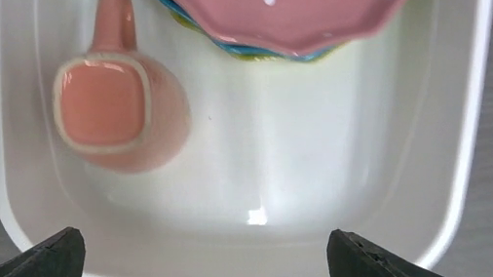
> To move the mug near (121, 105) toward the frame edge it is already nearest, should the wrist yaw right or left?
Right
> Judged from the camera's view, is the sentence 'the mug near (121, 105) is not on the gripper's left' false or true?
False
